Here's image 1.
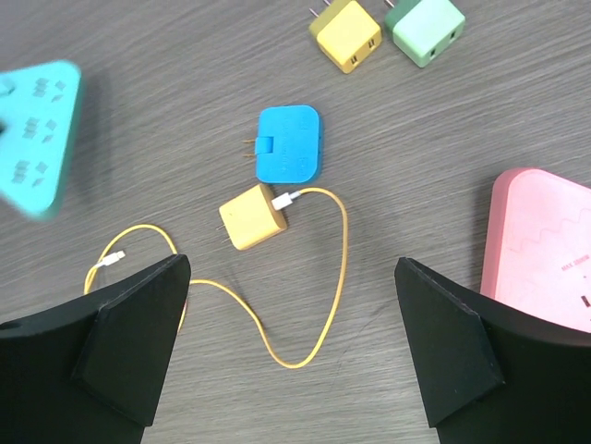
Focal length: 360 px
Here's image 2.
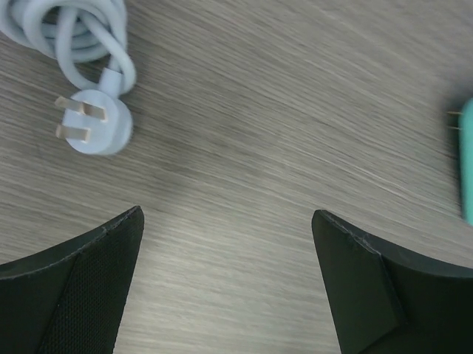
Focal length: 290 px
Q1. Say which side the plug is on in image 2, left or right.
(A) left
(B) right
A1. A

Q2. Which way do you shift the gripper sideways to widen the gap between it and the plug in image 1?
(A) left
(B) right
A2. A

